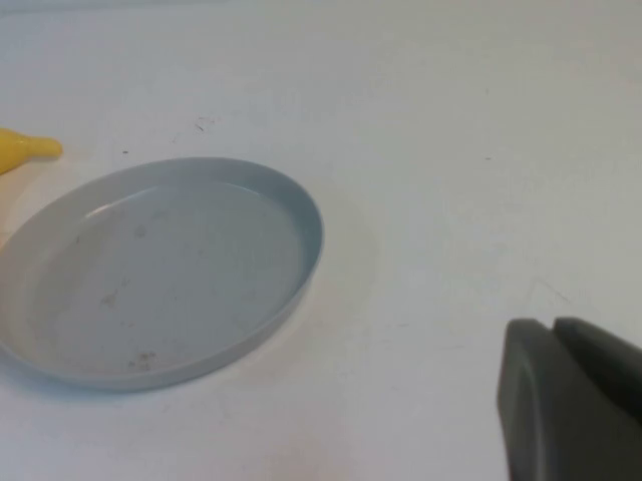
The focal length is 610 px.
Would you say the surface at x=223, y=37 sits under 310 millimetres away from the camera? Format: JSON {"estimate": false}
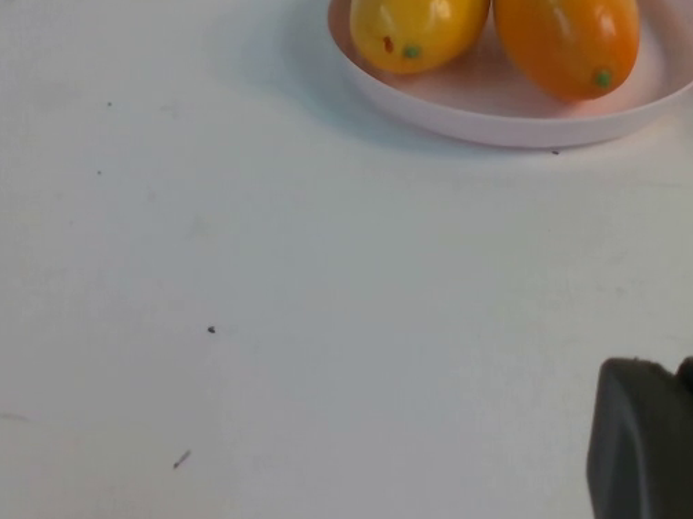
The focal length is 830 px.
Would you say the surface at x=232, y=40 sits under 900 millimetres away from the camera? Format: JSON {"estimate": true}
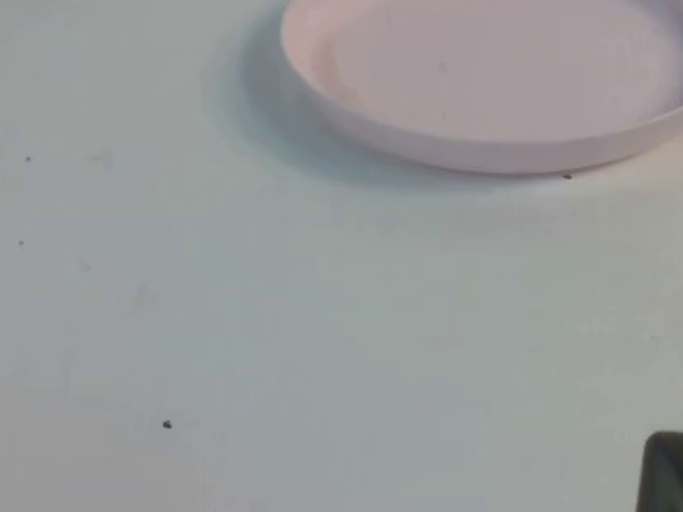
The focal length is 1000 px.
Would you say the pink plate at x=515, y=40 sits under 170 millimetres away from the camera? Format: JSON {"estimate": false}
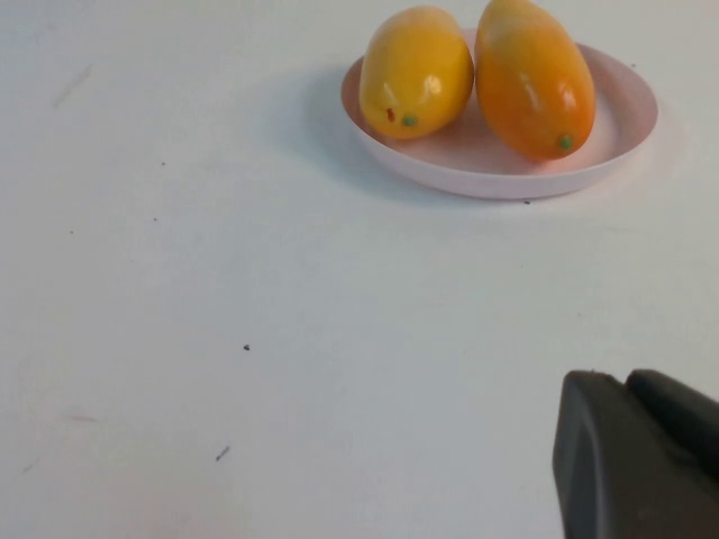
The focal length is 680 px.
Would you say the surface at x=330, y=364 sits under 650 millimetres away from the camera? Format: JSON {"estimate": true}
